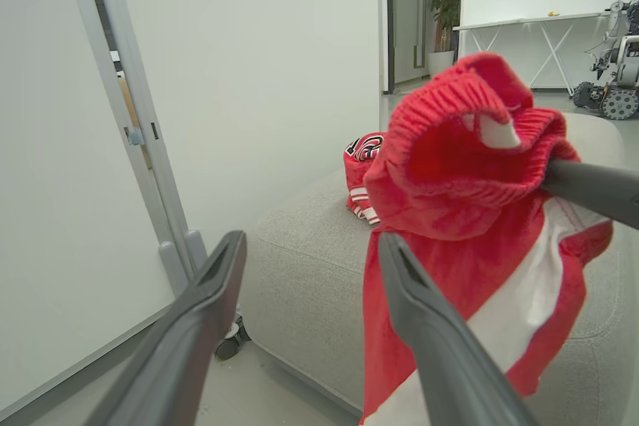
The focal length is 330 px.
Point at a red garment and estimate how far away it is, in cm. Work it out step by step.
Pixel: (360, 152)
Edge pixels: (359, 218), (363, 136)
Apparent span = √((363 - 359)² + (218 - 136)²) = 82 px
Real span ≈ 11.7 cm
Depth = focal length × real span / apparent span = 330 × 11.7 / 82 = 47.1 cm
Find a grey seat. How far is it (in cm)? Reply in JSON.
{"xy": [309, 237], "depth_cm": 50.0}
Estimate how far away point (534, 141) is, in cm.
14.7
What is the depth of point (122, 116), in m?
0.643
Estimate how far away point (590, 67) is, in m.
2.890
